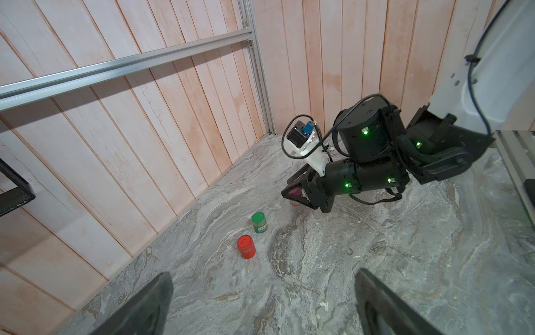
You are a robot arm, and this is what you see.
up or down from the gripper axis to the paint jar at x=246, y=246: down
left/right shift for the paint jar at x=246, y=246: left 3.4 centimeters
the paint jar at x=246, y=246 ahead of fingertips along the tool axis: 21.2 centimeters
